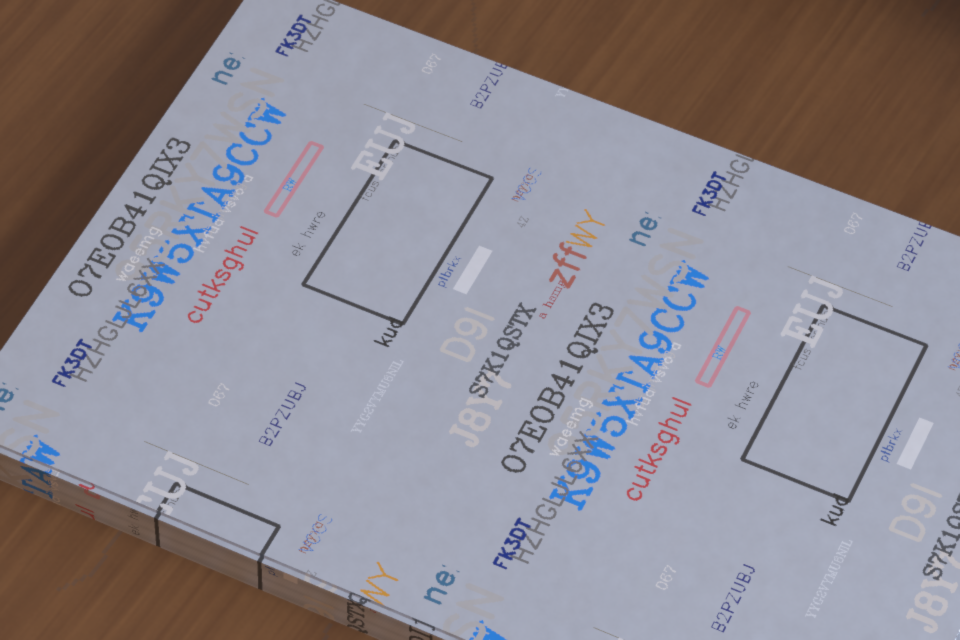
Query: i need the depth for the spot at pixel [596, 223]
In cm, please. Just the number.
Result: 67.9
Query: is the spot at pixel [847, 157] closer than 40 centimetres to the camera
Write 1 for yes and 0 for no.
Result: 0
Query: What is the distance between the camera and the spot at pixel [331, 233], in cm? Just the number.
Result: 67.6
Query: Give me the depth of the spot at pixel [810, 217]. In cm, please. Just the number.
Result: 68.2
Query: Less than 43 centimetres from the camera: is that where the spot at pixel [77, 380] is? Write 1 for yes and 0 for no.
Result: 0
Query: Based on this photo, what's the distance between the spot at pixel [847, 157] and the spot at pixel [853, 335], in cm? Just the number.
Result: 5.1
